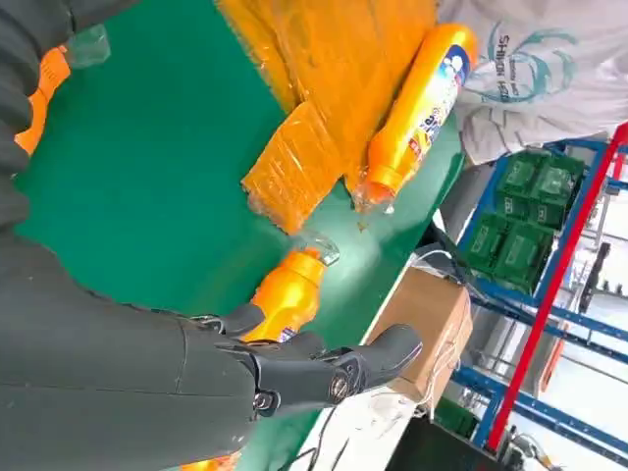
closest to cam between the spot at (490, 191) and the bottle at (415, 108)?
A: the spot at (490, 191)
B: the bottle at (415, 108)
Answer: B: the bottle at (415, 108)
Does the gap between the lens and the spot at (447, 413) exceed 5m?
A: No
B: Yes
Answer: A: No
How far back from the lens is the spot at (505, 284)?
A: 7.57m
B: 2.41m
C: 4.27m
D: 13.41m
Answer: B: 2.41m
